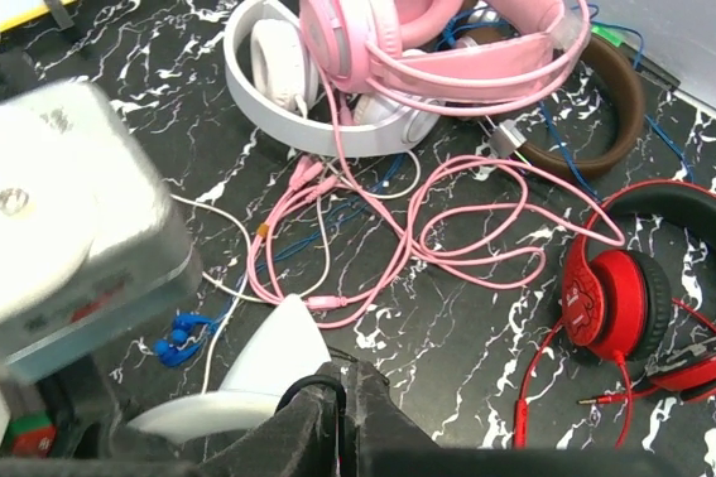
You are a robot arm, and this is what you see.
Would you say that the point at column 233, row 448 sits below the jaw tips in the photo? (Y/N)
Y.
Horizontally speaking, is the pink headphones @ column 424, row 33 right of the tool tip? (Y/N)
Y
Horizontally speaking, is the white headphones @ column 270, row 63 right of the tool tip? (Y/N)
N
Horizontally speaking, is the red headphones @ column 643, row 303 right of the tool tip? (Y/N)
Y
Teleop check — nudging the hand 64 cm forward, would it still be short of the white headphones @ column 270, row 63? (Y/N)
N
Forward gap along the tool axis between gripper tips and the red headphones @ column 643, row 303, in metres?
0.168 m or so.
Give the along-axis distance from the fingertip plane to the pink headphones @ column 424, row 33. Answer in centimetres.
Looks like 40.1 cm.
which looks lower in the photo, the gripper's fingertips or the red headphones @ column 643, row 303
The gripper's fingertips are lower in the photo.
